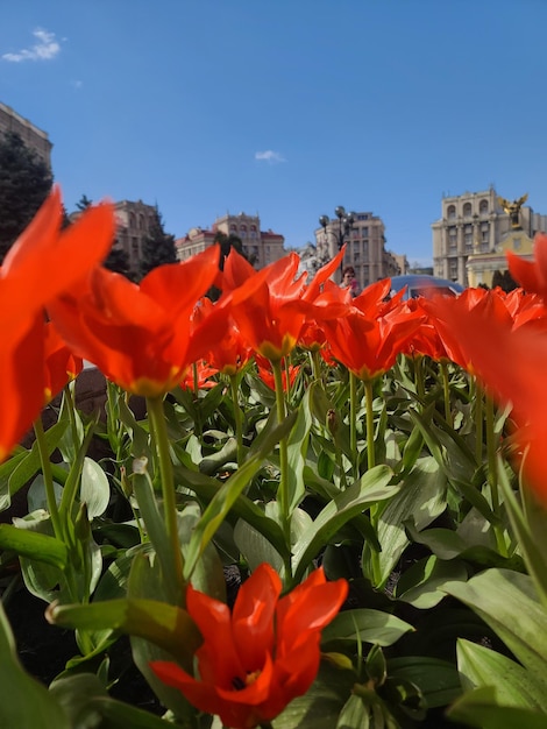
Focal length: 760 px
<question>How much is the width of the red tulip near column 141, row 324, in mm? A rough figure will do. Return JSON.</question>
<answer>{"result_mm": 99}</answer>
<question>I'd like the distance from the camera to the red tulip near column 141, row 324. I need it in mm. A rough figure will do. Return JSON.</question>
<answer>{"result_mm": 490}</answer>
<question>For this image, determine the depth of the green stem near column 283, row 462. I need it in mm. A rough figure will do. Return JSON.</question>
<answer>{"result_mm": 536}</answer>
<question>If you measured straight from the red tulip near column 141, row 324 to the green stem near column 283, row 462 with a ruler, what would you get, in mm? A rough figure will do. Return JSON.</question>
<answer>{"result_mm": 141}</answer>
